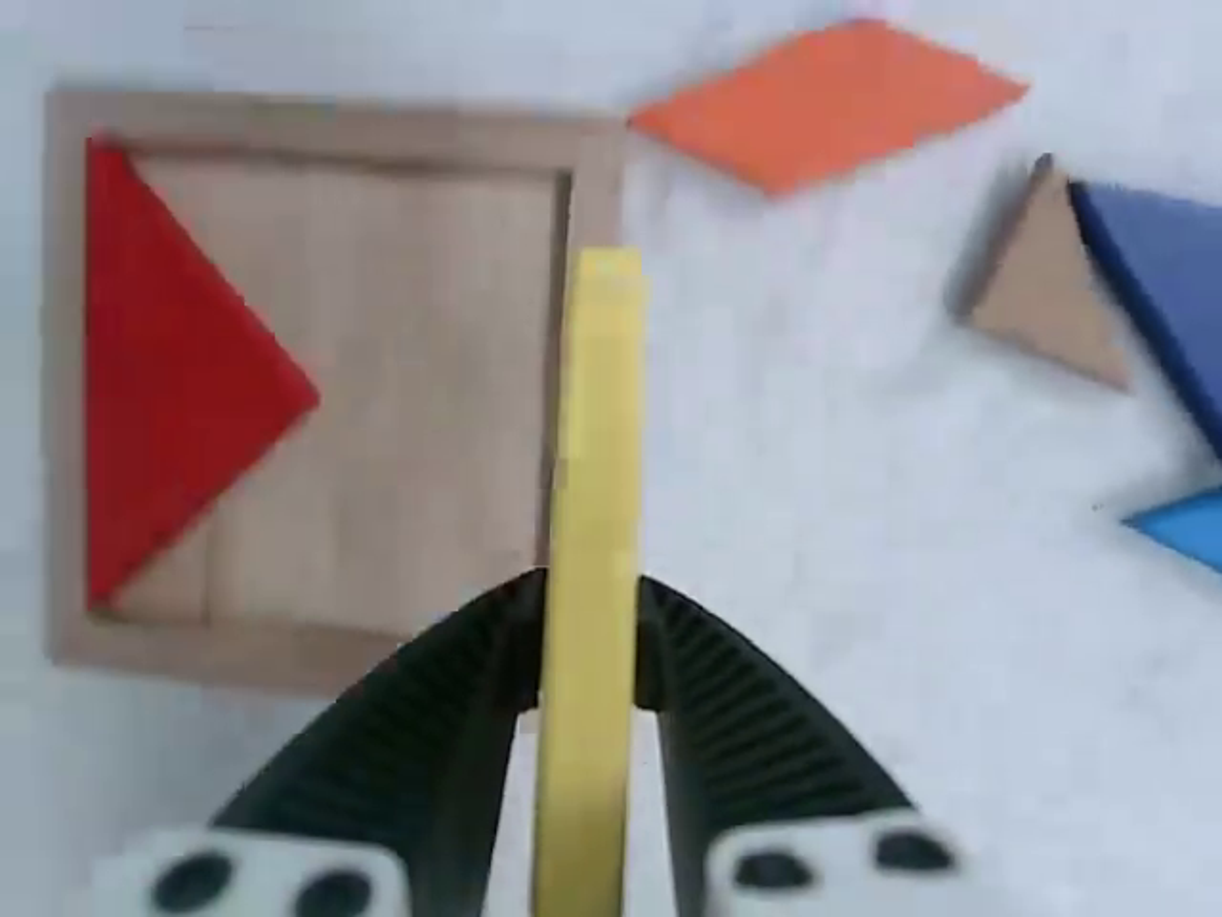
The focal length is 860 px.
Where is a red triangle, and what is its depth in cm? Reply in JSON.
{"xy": [174, 362], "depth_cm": 17.9}
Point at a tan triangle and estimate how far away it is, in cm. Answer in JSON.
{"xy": [1051, 285], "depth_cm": 16.6}
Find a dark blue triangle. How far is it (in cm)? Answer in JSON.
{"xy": [1165, 266], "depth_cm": 16.3}
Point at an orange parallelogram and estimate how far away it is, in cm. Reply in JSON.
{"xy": [833, 98], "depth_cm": 16.5}
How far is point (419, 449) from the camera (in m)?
0.18
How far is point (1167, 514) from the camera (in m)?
0.17
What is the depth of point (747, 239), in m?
0.17
